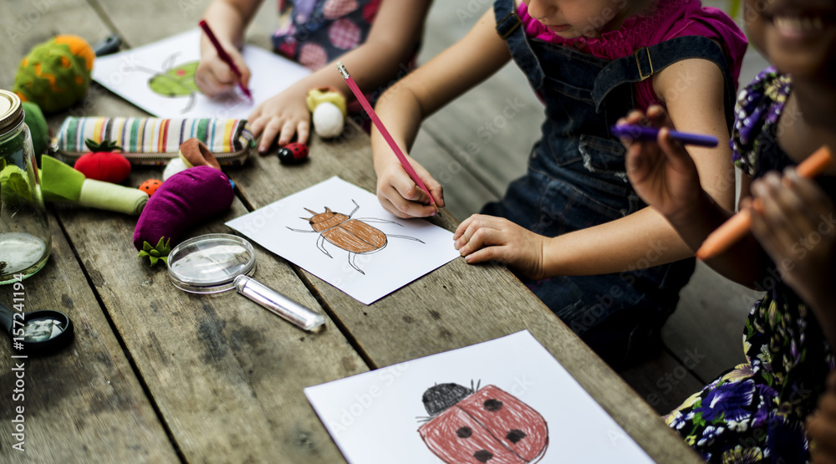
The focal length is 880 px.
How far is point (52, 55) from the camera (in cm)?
107.3
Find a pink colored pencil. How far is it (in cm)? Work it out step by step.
Location: (384, 132)
Opposite edges: (337, 63), (437, 211)
Apparent span = √((437 − 337)² + (211 − 63)²) = 179 px
Actual span ≈ 18.2 cm
Depth = focal length × actual span / apparent span = 880 × 18.2 / 179 = 89.5 cm
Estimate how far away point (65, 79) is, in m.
1.072
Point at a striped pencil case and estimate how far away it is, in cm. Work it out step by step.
Location: (155, 137)
Opposite edges: (54, 137), (253, 139)
Apparent span = √((253 − 54)² + (139 − 137)²) = 199 px
Actual span ≈ 22.4 cm
Depth = focal length × actual span / apparent span = 880 × 22.4 / 199 = 99.1 cm
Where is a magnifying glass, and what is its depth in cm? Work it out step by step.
Location: (231, 273)
Opposite edges: (176, 247), (323, 322)
Apparent span = √((323 − 176)² + (322 − 247)²) = 165 px
Actual span ≈ 15.7 cm
Depth = focal length × actual span / apparent span = 880 × 15.7 / 165 = 83.7 cm
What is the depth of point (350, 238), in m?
0.894
